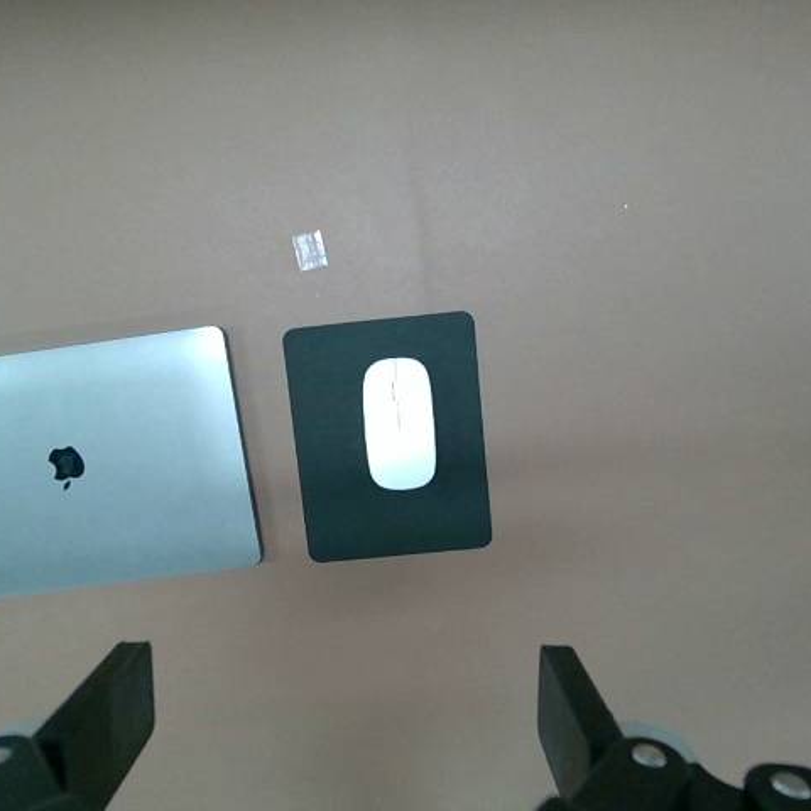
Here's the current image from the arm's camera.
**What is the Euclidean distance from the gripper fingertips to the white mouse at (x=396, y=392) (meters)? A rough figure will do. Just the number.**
0.41

